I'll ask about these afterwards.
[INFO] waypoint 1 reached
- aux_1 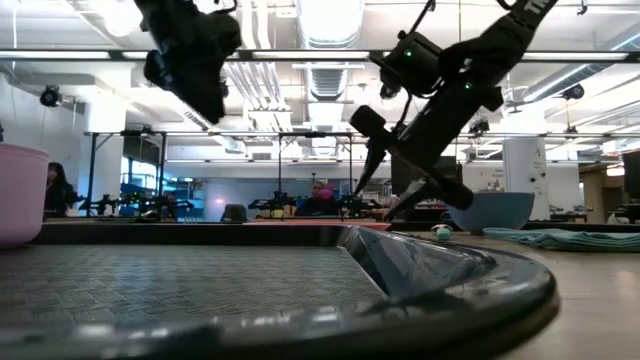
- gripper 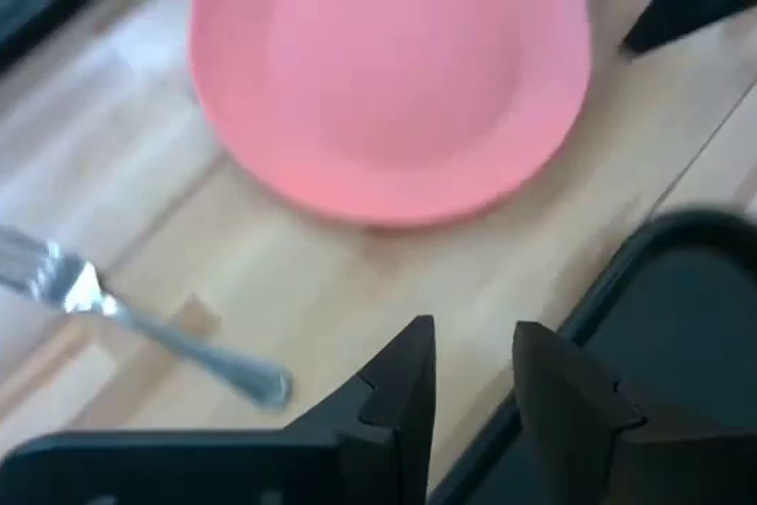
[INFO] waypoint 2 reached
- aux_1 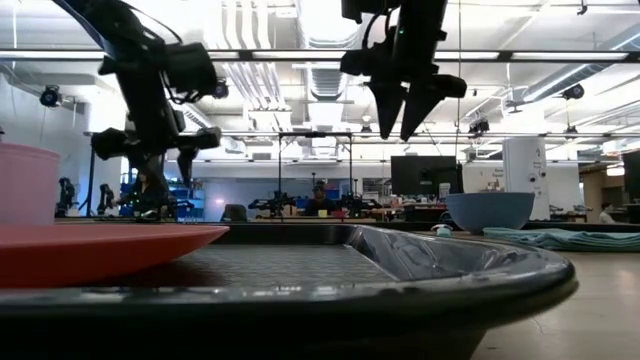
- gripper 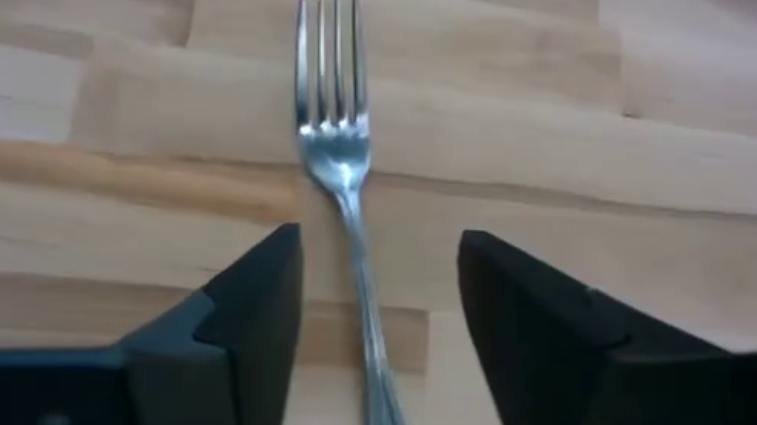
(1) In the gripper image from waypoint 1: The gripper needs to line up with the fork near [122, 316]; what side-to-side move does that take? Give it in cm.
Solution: Looks like 19.1cm left.
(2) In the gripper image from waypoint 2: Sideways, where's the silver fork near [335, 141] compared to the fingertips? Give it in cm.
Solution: Estimate: 1.0cm left.
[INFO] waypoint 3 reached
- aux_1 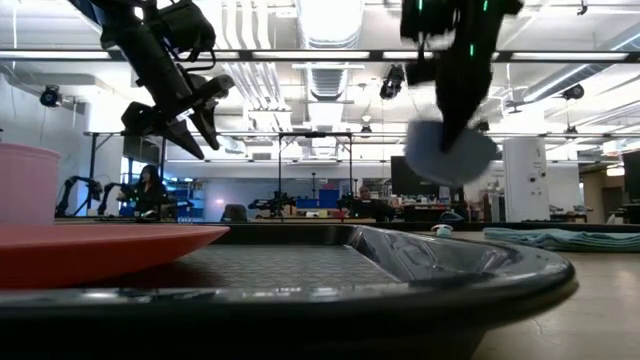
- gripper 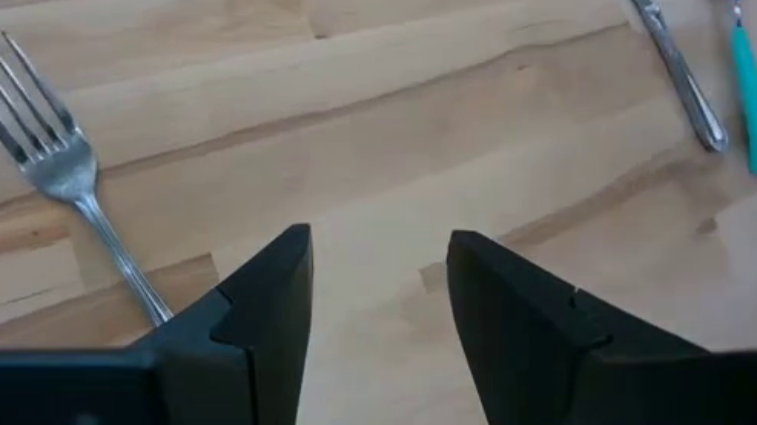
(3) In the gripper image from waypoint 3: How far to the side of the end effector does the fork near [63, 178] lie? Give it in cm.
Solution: About 13.0cm left.
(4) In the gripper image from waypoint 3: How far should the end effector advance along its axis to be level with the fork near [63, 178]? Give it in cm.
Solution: Approximately 10.5cm.
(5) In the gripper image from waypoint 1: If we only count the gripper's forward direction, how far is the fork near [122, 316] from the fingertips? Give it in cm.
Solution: Close to 13.7cm.
